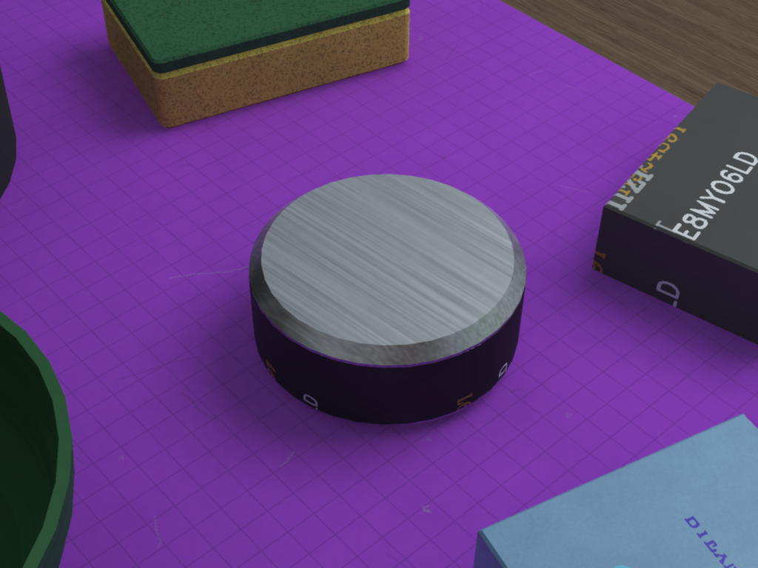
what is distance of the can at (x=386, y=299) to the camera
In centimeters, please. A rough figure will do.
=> 34
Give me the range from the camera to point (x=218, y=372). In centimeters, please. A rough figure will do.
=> 37
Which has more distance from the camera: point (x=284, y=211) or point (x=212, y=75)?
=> point (x=212, y=75)
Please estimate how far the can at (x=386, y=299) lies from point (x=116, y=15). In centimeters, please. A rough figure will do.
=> 20
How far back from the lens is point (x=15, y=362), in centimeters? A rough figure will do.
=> 30
